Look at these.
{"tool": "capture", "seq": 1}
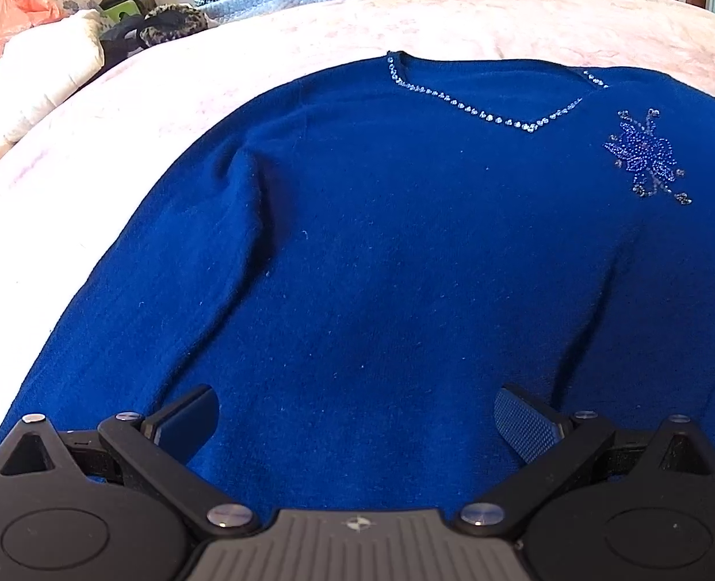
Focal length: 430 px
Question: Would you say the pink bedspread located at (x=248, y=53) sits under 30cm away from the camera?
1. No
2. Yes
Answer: 1. No

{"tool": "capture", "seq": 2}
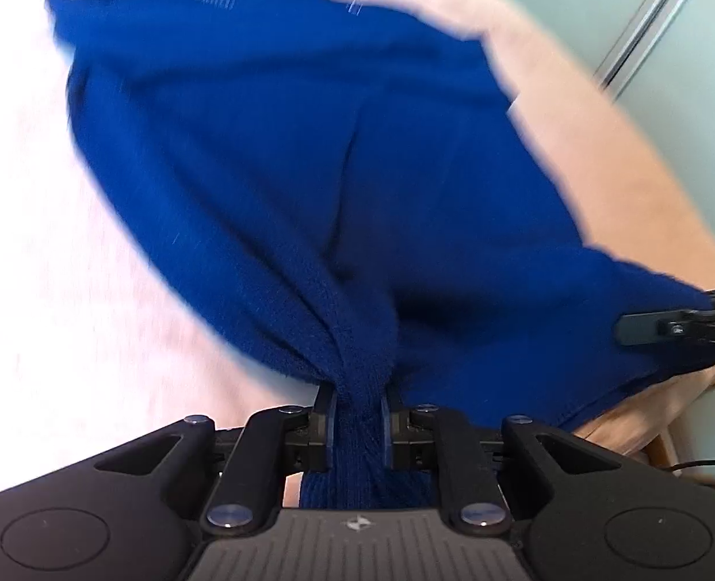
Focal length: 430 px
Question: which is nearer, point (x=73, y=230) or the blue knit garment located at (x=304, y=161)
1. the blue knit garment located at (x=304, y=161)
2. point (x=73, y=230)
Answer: 2. point (x=73, y=230)

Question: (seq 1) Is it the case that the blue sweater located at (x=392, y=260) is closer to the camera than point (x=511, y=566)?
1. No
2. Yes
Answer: 1. No

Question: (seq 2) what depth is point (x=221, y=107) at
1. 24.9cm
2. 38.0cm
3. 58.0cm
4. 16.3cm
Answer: 1. 24.9cm

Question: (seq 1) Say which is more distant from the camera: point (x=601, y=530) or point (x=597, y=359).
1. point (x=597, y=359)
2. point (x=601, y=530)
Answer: 1. point (x=597, y=359)

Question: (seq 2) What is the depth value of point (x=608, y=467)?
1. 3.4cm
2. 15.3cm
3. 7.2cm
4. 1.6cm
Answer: 3. 7.2cm

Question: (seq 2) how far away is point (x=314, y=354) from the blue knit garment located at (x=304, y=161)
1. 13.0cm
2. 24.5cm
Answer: 1. 13.0cm

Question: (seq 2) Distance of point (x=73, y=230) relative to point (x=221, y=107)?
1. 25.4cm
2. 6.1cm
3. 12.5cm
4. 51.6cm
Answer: 3. 12.5cm

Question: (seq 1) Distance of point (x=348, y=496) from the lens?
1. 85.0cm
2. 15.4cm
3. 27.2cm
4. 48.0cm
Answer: 2. 15.4cm

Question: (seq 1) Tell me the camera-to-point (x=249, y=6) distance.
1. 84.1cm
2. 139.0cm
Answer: 1. 84.1cm

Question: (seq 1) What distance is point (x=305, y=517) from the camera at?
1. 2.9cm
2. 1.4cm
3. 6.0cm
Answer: 3. 6.0cm

